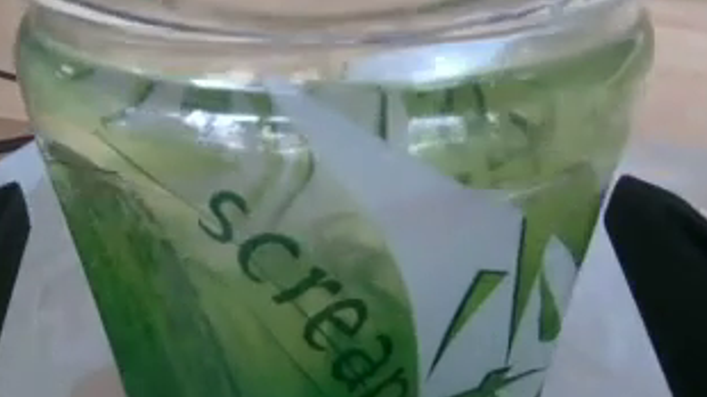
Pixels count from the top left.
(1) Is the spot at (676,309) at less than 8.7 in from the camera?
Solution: yes
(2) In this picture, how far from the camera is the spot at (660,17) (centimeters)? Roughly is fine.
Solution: It's roughly 33 cm from the lens.
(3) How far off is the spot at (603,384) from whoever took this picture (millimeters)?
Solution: 201 mm, roughly.
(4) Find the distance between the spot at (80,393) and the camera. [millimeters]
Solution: About 200 mm from the camera.
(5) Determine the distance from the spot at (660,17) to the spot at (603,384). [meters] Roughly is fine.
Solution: Somewhere around 0.19 m.
